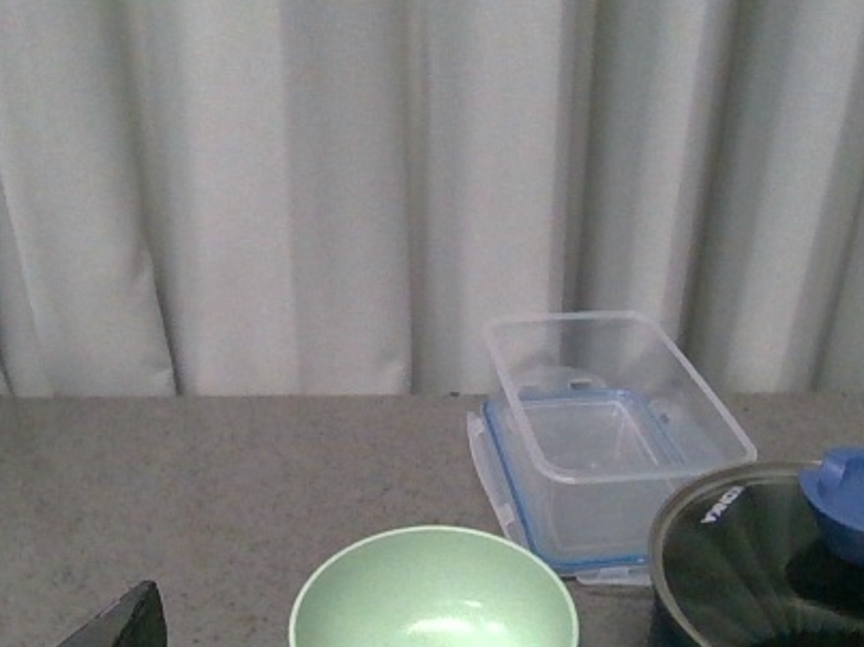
How far does the hand need to go straight ahead to be even with the green bowl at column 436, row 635? Answer: approx. 0.254 meters
Exercise: find the lateral displacement from the fingertips to the green bowl. Answer: left: 0.005 meters
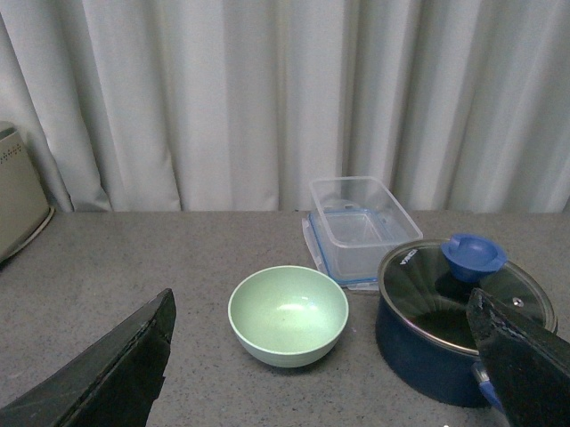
How far does the hand need to go straight ahead to be even with the pot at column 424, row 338? Answer: approx. 0.146 meters
Exercise: find the lateral displacement from the fingertips to the green bowl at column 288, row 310. Answer: left: 0.005 meters
